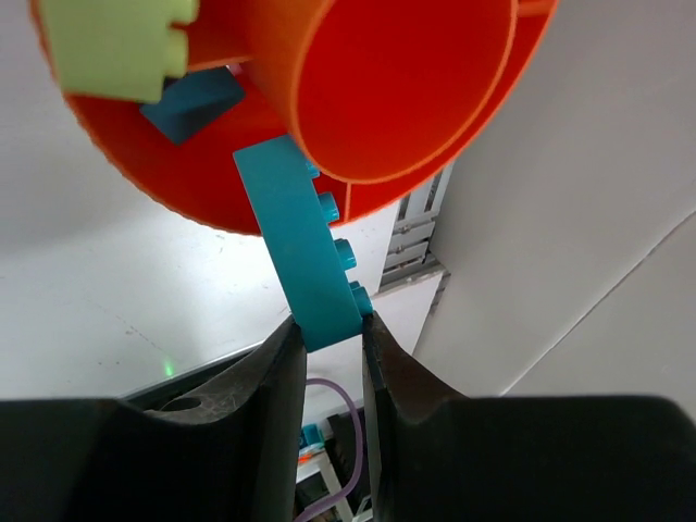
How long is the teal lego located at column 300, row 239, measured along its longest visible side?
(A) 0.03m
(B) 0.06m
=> B
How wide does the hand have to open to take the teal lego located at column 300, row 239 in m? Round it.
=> 0.02m
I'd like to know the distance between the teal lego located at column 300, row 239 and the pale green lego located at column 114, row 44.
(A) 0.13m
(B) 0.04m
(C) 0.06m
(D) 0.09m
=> C
